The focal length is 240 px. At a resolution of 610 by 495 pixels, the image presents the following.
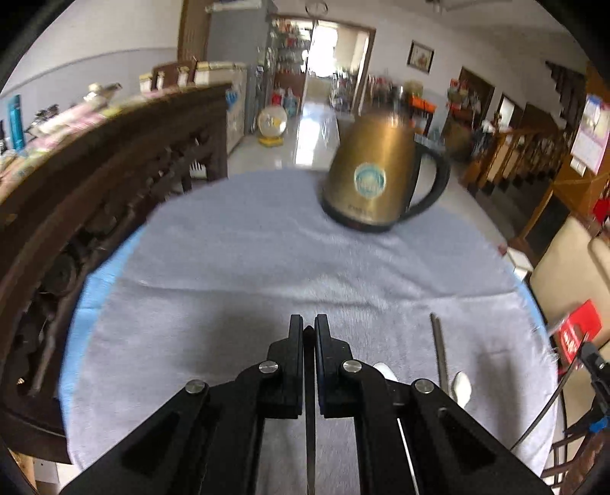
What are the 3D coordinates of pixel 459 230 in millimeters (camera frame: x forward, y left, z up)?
(481, -379, 75)

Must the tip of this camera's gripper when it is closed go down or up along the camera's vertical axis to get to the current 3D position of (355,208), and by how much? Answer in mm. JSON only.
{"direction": "up", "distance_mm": 124}

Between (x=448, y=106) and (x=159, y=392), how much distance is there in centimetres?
517.2

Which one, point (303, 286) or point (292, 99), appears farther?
point (292, 99)

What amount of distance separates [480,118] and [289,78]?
3.89m

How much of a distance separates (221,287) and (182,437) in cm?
24.9

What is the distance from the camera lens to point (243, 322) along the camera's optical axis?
0.26 m

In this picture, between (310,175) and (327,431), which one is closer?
(327,431)

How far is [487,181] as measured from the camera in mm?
2187

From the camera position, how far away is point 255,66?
1.79 m

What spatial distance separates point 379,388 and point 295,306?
21.9cm

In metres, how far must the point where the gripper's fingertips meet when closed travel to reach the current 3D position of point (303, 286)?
0.17

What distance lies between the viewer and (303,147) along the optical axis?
2246 millimetres

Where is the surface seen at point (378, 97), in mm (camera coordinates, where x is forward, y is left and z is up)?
(3070, -1235, 2747)

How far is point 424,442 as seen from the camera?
0.05 m

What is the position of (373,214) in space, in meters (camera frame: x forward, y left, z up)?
(0.379, -0.117, 0.080)

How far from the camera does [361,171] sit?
0.34 m

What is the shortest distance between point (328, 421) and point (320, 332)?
155mm

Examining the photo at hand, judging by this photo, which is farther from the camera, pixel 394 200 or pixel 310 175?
pixel 310 175

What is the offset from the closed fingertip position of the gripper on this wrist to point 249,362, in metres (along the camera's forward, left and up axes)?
(0.095, 0.058, -0.071)

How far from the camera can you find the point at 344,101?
3629 mm

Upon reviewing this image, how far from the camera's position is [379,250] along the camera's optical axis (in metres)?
0.38

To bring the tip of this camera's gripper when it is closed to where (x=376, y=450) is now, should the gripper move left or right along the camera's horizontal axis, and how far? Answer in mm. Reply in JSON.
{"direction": "right", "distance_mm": 19}

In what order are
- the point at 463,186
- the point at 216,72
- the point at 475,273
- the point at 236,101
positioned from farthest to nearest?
1. the point at 463,186
2. the point at 236,101
3. the point at 216,72
4. the point at 475,273

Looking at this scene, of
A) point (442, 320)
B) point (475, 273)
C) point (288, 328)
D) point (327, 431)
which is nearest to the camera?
point (327, 431)

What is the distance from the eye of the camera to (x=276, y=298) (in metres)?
0.29

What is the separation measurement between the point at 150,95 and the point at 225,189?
1.127 ft
